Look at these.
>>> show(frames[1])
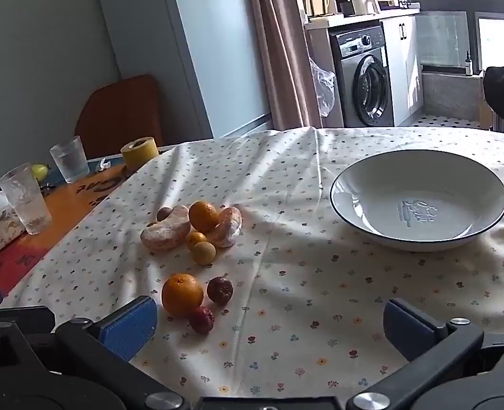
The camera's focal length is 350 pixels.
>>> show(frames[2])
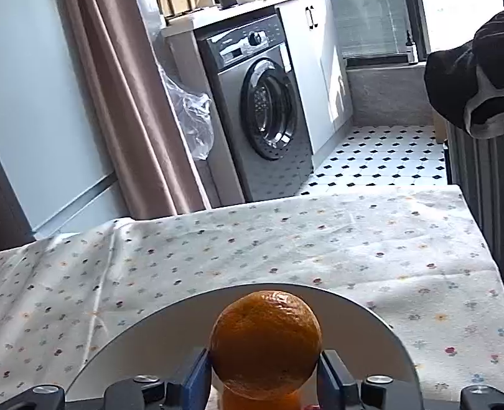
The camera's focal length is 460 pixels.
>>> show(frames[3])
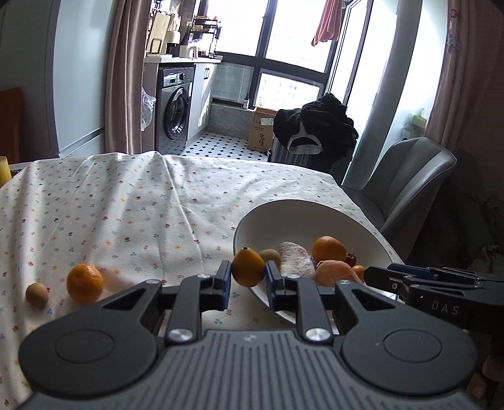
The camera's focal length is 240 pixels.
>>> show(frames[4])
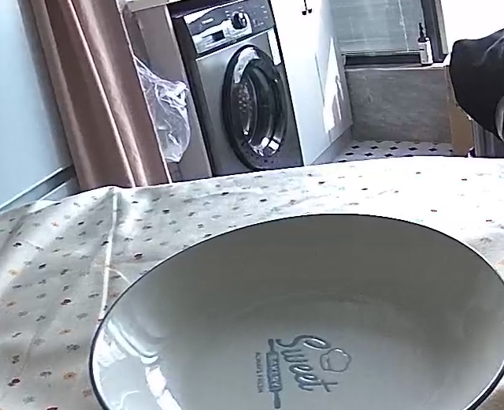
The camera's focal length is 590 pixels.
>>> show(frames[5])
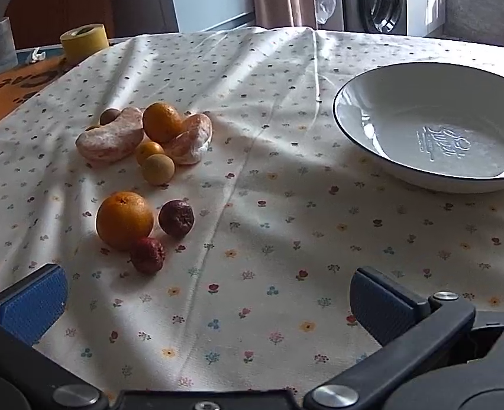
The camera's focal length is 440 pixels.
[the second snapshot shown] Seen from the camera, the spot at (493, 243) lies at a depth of 1.13 m.
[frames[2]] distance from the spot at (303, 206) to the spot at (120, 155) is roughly 0.91 m
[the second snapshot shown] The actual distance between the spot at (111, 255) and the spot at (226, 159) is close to 1.30 m.
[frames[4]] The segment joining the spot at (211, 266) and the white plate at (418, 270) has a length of 0.12 m.
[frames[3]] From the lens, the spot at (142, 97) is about 1.16 m away.
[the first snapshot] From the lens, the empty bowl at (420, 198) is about 0.40 m away.
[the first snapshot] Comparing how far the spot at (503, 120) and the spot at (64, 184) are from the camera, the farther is the spot at (503, 120).
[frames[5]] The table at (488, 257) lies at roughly 0.26 m from the camera.
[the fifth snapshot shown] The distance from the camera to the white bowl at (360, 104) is 0.39 m.
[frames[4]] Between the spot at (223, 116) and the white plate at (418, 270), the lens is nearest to the white plate at (418, 270).
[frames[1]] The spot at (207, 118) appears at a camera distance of 1.23 m.
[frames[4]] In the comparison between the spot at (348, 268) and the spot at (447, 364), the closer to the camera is the spot at (447, 364).
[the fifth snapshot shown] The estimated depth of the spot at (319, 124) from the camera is 0.42 m.
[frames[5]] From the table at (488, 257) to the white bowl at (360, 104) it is 0.19 m.
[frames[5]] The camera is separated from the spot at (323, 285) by 0.27 m.
